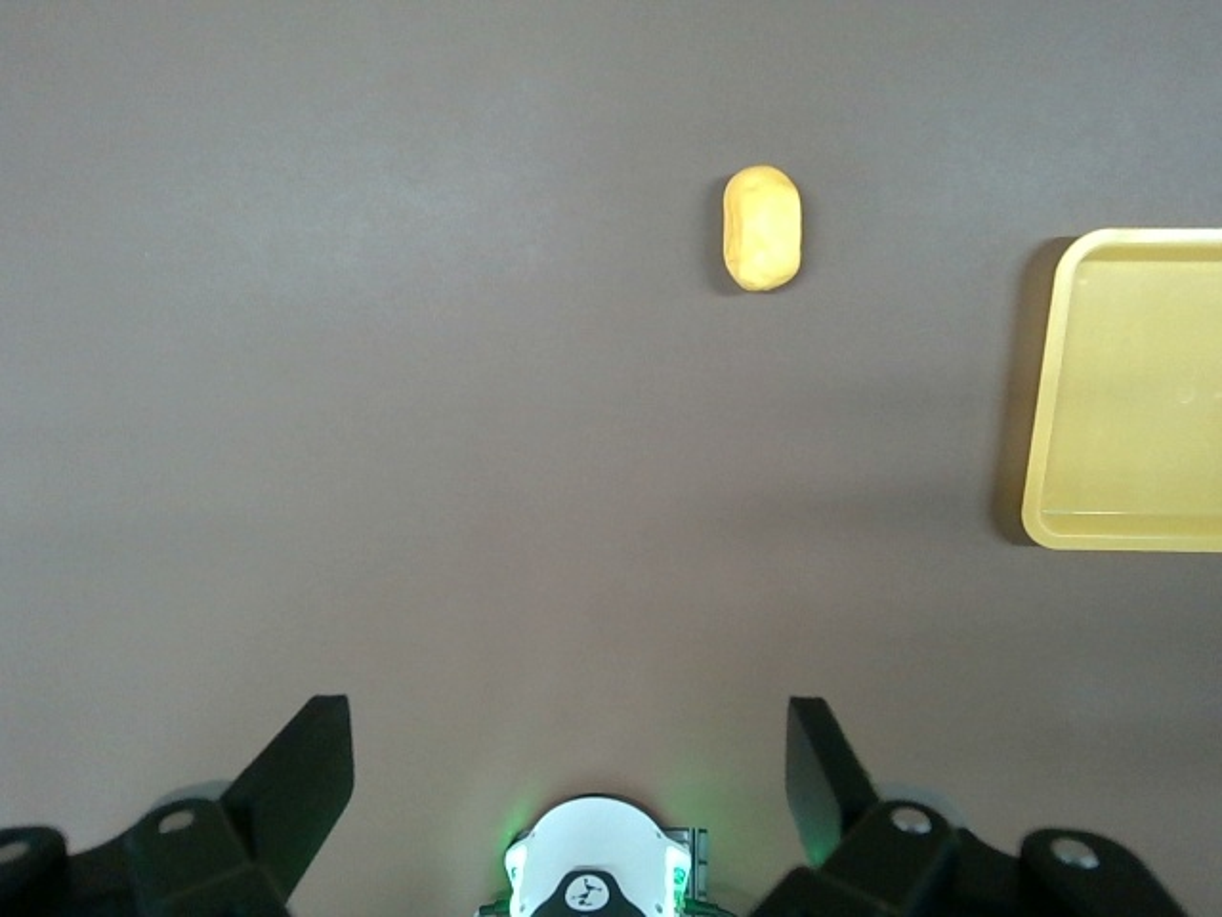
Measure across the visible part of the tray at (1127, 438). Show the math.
True span ≈ 26.2 cm
Edge pixels: (1122, 230), (1122, 549)
Span in the image = 549 − 230 = 319 px
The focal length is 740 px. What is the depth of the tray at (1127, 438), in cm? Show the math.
Depth = focal length × true span / span in the image = 740 × 26.2 / 319 = 60.8 cm
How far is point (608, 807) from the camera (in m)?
0.72
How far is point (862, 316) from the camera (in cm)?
61.3
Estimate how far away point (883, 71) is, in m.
0.57
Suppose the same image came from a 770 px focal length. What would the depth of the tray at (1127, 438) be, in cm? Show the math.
Depth = focal length × true span / span in the image = 770 × 26.2 / 319 = 63.2 cm
